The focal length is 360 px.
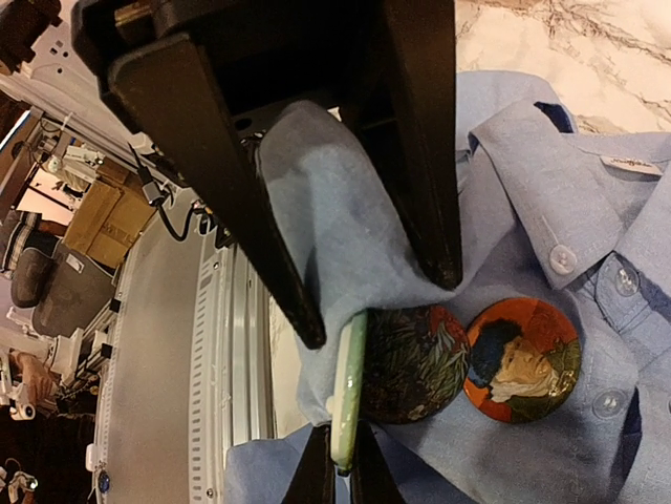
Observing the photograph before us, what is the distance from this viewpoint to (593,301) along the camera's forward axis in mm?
113

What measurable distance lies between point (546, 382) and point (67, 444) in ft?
3.589

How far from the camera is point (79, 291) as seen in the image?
131.2 centimetres

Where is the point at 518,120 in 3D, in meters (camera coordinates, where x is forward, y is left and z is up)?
(0.143, -0.083, 0.060)

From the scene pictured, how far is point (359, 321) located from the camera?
0.081 meters

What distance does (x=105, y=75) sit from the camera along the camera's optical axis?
0.070 meters

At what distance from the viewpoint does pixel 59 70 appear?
0.263 metres

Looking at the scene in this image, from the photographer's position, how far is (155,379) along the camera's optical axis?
0.450 metres

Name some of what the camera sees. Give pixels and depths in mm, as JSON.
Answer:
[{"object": "portrait badge", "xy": [522, 359], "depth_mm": 106}, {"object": "dark foliage badge", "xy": [413, 362], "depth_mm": 111}]

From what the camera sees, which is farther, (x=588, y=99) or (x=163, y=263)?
(x=163, y=263)

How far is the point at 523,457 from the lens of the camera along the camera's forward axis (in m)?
0.095

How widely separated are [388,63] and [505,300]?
0.283ft

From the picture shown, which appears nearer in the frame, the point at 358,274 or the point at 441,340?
the point at 358,274

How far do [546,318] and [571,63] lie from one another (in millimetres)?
223

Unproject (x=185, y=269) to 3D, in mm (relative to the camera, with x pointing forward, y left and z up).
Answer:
(517, 234, -29)

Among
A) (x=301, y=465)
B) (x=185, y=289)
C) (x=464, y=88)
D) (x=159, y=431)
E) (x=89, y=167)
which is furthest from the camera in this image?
(x=89, y=167)

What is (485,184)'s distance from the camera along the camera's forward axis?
140mm

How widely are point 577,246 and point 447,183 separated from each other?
77 mm
